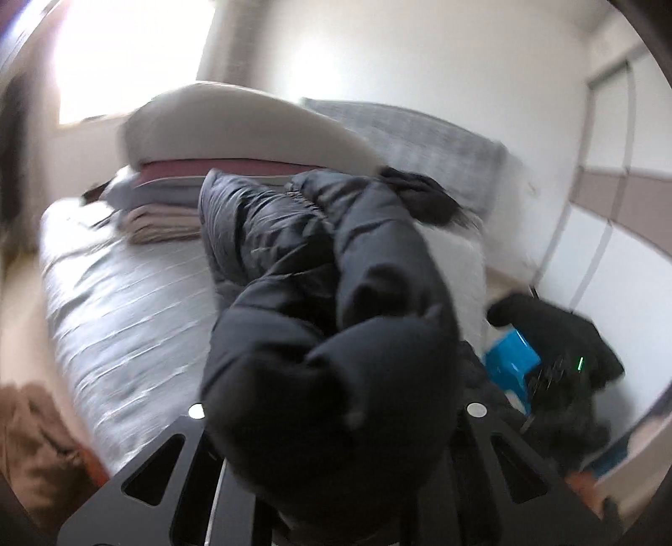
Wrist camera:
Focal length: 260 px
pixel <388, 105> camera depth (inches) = 68.7
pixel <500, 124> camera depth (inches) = 55.4
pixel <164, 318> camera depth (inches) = 15.8
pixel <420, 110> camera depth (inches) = 65.4
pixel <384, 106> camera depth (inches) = 69.2
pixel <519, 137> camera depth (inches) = 54.3
